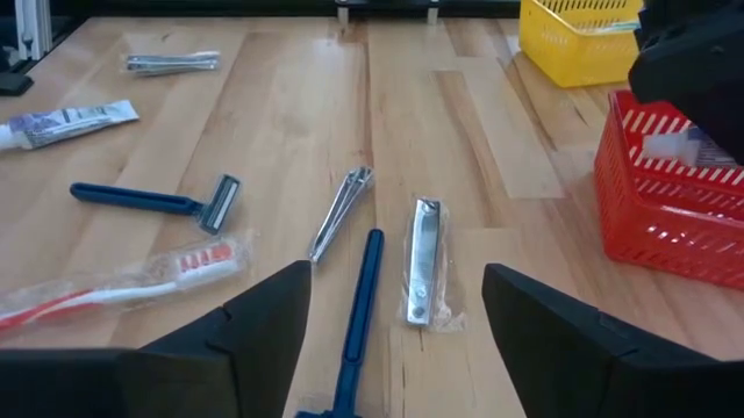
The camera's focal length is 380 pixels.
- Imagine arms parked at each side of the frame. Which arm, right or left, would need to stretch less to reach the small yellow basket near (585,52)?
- right
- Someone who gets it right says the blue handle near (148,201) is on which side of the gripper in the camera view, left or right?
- left
